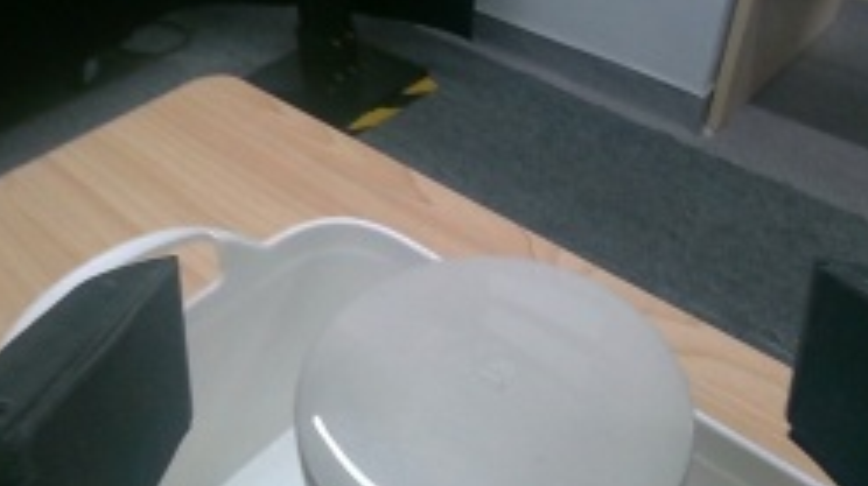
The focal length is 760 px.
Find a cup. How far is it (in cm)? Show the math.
Location: (491, 403)
Opposite edges: (302, 461), (687, 461)
Apparent size = 687 - 302 = 385 px
Actual size ≈ 5.1 cm
Depth = focal length · actual size / apparent size = 760 · 5.1 / 385 = 10.1 cm
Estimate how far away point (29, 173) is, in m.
0.458
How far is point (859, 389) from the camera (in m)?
0.084
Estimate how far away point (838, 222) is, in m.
1.286
